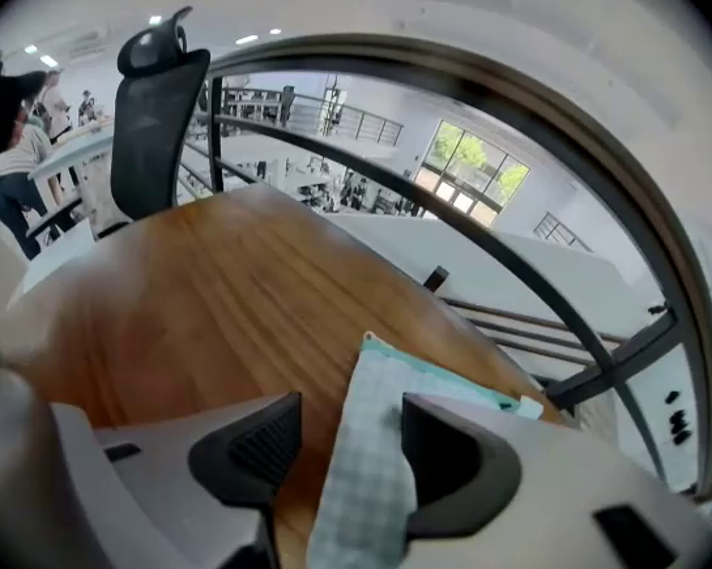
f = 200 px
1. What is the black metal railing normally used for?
It is normally used to keep people from falling over an edge.
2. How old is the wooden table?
Can't tell from the photo.
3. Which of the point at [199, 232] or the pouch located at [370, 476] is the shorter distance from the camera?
pouch located at [370, 476]
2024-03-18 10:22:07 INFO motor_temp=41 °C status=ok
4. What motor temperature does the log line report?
41 °C
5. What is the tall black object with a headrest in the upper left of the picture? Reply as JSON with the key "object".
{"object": "office chair"}
